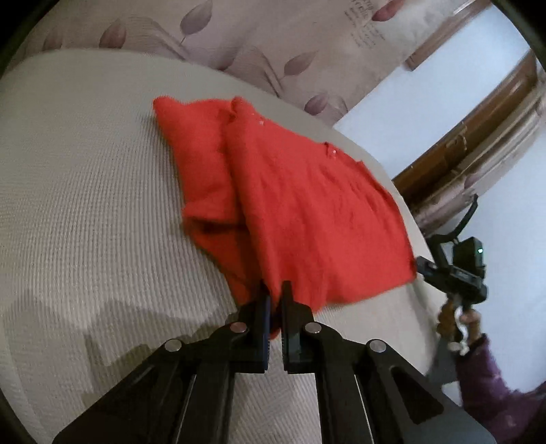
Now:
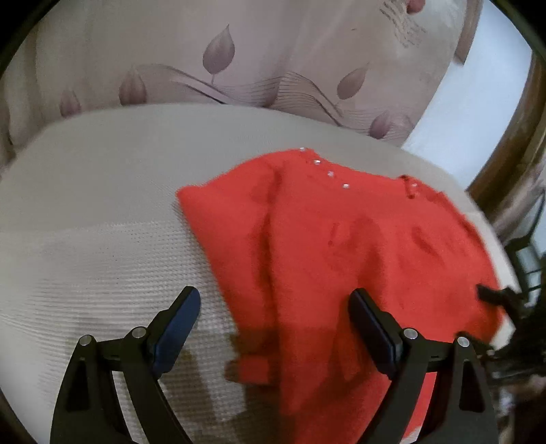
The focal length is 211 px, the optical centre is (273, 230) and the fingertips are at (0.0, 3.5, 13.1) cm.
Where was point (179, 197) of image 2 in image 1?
[154, 104]
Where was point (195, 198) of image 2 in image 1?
[168, 106]
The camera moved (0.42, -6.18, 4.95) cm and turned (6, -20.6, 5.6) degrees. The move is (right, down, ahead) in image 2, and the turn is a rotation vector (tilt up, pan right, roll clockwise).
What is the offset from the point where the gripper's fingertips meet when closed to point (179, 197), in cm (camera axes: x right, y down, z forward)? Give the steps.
In image 1: (154, 104)
Lens distortion: too large to triangulate
Depth ≈ 14.7 cm
Right of the camera ≈ -7.1 cm
Down from the camera ≈ -2.5 cm
From the fingertips = (right, down, depth) − fingertips = (-7.1, -2.5, 14.7) − (0.0, 3.5, 13.1) = (-7.1, -6.0, 1.6) cm
Between the fingers? no
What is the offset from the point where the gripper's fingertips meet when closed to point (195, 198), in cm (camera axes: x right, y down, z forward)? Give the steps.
In image 1: (168, 106)
Lens distortion: too large to triangulate
Depth ≈ 14.7 cm
Right of the camera ≈ -5.8 cm
Down from the camera ≈ -2.3 cm
From the fingertips = (right, down, depth) − fingertips = (-5.8, -2.3, 14.7) − (0.0, 3.5, 13.1) = (-5.8, -5.8, 1.6) cm
Between the fingers? no
